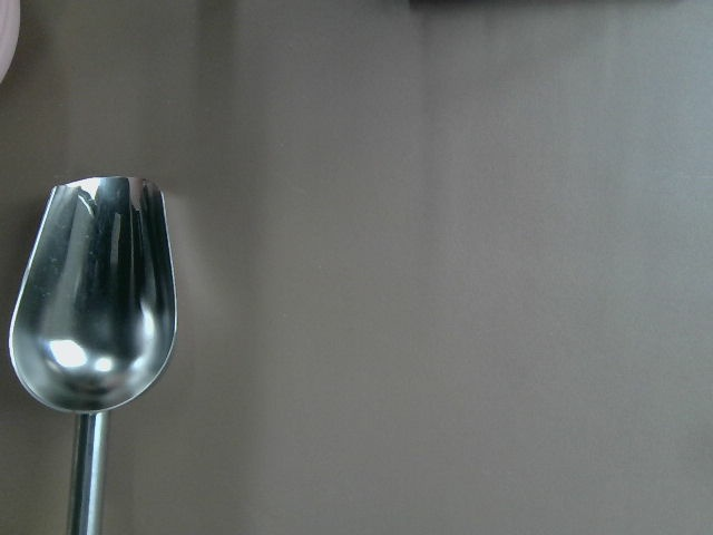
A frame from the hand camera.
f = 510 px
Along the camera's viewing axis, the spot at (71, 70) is 341 mm out.
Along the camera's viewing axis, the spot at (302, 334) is 346 mm out.
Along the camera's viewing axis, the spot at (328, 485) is 347 mm out.
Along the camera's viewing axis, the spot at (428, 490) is 348 mm out.
